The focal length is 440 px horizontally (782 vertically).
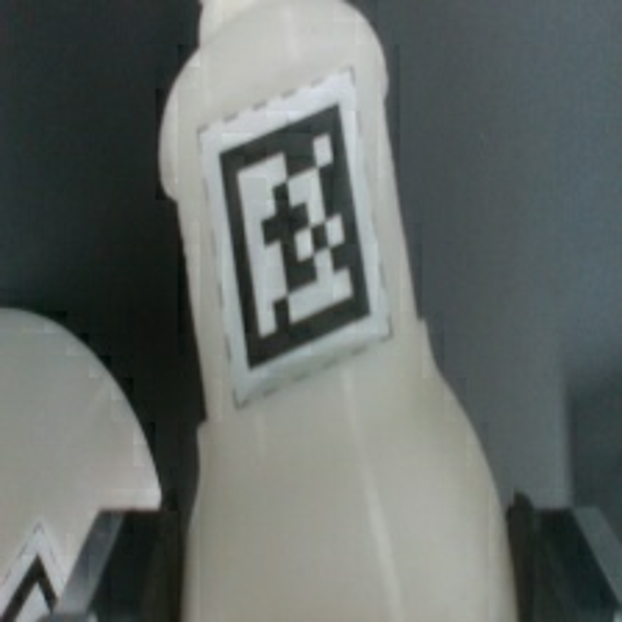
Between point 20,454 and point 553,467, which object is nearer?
point 20,454

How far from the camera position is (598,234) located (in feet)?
0.446

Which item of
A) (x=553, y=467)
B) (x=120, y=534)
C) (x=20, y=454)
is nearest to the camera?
(x=120, y=534)

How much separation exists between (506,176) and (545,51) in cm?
2.2

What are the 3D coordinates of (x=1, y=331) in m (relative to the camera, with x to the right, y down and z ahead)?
(-0.090, 0.004, 0.125)

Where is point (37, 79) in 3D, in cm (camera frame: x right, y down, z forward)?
(-7.7, -3.5, 12.2)

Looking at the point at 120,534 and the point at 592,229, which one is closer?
the point at 120,534

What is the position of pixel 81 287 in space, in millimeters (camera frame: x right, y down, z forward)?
(-70, -3, 132)

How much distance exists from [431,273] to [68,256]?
0.110 m

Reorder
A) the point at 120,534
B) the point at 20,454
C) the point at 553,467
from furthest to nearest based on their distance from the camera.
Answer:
the point at 553,467 > the point at 20,454 > the point at 120,534

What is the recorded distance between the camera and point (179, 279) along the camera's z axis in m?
0.133

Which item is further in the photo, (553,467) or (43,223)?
(553,467)

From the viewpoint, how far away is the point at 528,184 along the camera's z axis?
0.133m

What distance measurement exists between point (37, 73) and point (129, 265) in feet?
0.124

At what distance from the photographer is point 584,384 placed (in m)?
0.144

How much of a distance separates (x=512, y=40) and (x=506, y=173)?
0.021 metres

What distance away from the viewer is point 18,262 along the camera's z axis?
5.12 inches

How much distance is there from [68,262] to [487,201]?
4.96 inches

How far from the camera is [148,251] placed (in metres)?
0.131

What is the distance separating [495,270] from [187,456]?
10.3 centimetres

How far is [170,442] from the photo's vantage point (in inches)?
5.58

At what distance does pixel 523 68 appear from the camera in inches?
5.00

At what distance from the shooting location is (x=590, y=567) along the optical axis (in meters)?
0.072
